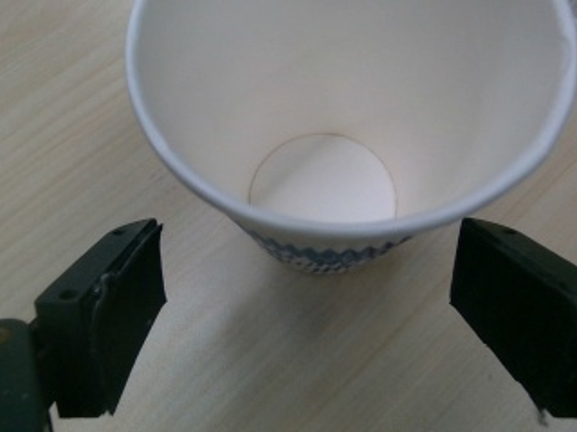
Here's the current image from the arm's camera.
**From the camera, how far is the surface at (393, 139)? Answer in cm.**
About 14.6cm

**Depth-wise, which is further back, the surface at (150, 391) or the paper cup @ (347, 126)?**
The paper cup @ (347, 126)

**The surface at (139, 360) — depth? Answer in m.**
About 0.140m

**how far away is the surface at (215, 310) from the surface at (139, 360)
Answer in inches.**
About 1.3in

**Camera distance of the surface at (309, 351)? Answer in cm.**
About 13.9cm

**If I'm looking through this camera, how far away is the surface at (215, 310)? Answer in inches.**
About 5.7in

